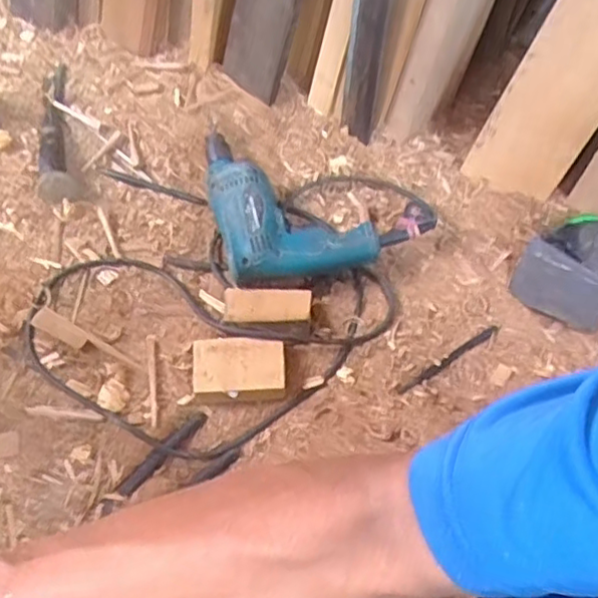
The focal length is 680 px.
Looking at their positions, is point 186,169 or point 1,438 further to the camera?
point 186,169

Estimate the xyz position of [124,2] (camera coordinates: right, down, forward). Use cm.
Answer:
(-22.4, -38.1, 88.5)

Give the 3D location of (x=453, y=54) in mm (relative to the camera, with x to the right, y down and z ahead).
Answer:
(169, -267, 750)

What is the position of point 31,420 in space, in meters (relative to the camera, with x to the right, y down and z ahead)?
(-0.272, 0.124, 0.685)

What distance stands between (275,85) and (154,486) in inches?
19.97

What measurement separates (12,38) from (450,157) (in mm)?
608

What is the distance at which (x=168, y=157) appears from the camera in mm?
852

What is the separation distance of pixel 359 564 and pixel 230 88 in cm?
73.1

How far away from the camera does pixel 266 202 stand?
759 mm

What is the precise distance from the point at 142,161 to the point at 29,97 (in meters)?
0.18

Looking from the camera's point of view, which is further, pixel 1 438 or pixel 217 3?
pixel 217 3

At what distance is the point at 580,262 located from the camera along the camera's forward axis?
716mm

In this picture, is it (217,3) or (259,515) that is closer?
(259,515)

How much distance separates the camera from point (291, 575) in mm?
288

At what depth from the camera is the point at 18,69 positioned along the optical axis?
0.92m

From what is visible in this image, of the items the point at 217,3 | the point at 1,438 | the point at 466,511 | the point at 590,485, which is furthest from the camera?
the point at 217,3

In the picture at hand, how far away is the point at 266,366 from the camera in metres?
0.70

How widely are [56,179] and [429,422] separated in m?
0.51

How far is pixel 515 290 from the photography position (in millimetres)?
765

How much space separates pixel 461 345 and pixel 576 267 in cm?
14.4

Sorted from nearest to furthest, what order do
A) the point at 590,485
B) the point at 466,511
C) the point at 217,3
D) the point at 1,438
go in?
1. the point at 590,485
2. the point at 466,511
3. the point at 1,438
4. the point at 217,3

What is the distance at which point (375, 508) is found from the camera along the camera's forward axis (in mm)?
288

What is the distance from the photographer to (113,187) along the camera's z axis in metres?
0.84
